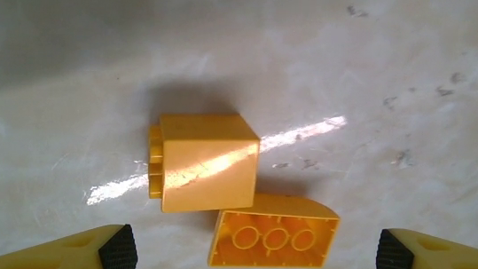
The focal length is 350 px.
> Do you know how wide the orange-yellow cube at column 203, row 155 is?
4.5 centimeters
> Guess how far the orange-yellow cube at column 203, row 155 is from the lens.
13.5 centimeters
